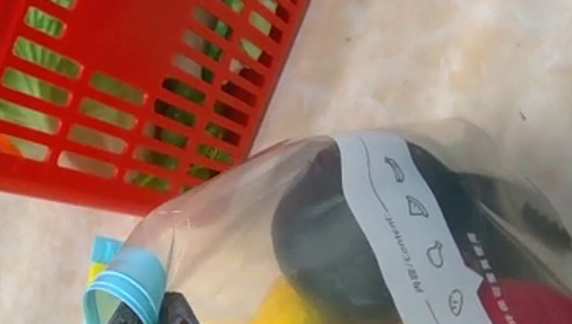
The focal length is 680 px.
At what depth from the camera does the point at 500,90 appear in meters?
0.40

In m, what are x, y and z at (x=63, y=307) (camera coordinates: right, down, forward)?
(-0.189, 0.124, 0.553)

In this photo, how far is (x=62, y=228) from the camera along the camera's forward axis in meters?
0.58

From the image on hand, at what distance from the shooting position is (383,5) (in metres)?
0.46

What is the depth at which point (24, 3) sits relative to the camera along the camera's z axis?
0.967ft

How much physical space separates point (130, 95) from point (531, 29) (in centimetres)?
22.4

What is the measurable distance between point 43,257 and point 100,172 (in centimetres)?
25.1

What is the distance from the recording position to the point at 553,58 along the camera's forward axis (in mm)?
391

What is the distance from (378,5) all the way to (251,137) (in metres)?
0.12

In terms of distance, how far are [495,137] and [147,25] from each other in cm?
19.9

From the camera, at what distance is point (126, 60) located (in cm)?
36.6

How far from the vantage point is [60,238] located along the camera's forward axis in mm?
581

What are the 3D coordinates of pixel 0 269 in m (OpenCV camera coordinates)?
(-0.275, 0.104, 0.620)

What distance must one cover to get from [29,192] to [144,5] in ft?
0.39

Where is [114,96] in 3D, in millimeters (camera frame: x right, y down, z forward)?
(-94, -36, 364)

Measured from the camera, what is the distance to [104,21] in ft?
1.14

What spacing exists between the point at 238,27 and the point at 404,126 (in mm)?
118

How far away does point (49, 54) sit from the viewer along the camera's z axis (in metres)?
0.34
